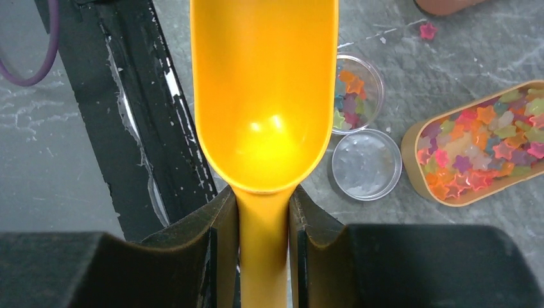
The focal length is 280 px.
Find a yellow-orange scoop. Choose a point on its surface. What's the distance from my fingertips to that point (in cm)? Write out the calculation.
Where the fingertips would meet: pixel (266, 187), depth ≈ 14.9 cm
Yellow-orange scoop: pixel (263, 41), depth ≈ 12.9 cm
Ahead = object depth - fingertip depth = 12.9 - 14.9 = -2.0 cm
Right of the fingertips ≈ -0.1 cm
Down from the fingertips ≈ -7.0 cm
Total distance = √(ahead² + right² + down²) = √((-2.0)² + (-0.1)² + (-7.0)²) = 7.3 cm
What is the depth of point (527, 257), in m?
0.349
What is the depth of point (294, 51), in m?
0.127
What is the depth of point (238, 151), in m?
0.133
